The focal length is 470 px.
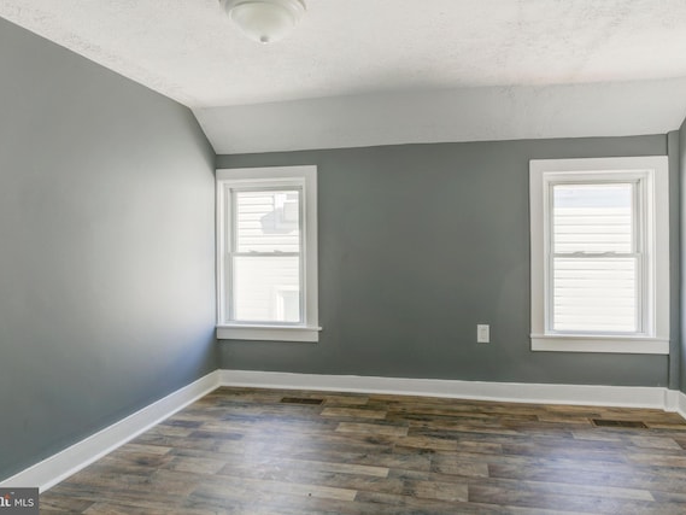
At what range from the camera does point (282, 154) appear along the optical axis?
3.84 meters

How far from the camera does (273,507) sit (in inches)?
82.8

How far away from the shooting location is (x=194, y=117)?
3.62 m

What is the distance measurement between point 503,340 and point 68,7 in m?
3.30

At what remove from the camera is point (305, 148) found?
3.79m

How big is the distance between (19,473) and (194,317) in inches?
61.7

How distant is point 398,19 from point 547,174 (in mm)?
1855

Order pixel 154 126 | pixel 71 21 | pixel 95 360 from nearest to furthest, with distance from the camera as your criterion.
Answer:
pixel 71 21
pixel 95 360
pixel 154 126

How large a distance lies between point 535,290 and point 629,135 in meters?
1.27

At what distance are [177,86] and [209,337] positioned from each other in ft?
6.25

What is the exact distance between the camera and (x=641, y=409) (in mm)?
3326

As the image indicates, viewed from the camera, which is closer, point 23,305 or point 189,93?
point 23,305

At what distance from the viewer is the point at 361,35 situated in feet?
7.76

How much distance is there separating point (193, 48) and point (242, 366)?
2457 mm

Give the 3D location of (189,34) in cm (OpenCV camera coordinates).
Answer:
(-76, -111, 236)

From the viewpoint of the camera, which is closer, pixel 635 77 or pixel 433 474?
pixel 433 474

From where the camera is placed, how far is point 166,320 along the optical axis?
3.23 m

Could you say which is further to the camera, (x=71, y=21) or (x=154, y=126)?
(x=154, y=126)

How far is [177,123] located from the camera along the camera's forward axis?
11.1 feet

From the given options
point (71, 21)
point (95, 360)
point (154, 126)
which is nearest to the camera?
point (71, 21)

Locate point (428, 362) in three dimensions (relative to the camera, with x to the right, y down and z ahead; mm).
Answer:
(659, 809, 3657)

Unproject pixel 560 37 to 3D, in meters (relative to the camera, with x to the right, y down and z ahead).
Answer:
(1.11, -1.12, 2.42)

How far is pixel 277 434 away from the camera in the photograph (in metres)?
2.89
